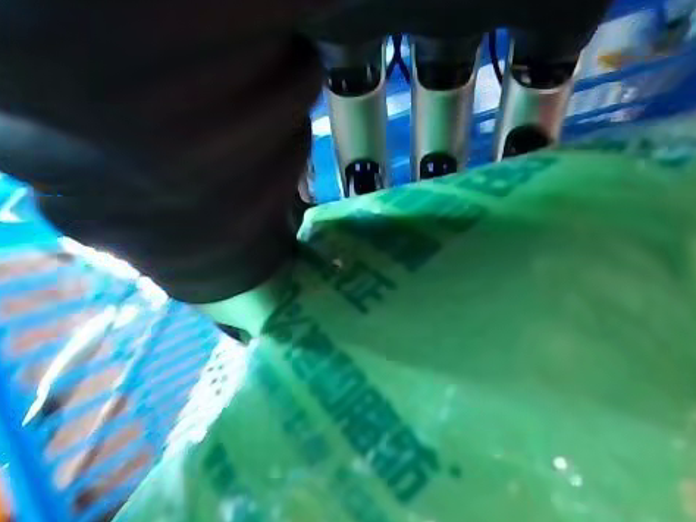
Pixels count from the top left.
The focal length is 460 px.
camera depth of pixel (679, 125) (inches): 4
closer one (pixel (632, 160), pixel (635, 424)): pixel (635, 424)
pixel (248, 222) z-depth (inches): 3
